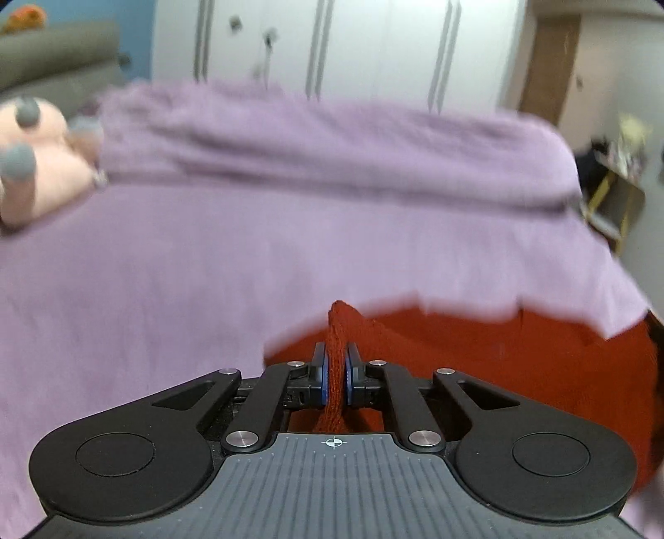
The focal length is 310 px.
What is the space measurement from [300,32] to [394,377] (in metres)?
2.13

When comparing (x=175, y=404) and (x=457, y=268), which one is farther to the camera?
(x=457, y=268)

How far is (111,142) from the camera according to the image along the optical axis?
1.906 ft

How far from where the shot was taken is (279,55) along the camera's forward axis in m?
1.62

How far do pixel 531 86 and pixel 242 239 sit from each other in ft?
12.71

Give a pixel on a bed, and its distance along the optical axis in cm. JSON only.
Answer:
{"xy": [166, 270], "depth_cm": 36.9}

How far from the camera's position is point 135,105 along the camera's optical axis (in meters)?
0.64

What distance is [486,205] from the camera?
0.65 metres

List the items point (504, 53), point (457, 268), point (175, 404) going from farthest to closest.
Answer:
1. point (504, 53)
2. point (457, 268)
3. point (175, 404)

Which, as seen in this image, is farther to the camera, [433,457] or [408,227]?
[408,227]

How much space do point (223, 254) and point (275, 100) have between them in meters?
0.58

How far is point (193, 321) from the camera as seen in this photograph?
31.0 cm

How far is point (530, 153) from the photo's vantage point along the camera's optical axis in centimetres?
71.3

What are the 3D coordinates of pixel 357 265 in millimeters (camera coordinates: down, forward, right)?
(-13, 429, 34)

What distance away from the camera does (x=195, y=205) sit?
51.7 centimetres

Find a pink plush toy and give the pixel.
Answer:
(37, 166)

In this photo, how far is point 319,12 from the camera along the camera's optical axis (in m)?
1.42

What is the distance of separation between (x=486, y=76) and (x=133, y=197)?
2.14 meters

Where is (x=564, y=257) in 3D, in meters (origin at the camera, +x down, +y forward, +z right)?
(-0.039, 0.542, 0.506)

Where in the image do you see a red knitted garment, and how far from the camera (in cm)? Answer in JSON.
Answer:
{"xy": [477, 353], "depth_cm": 29.1}
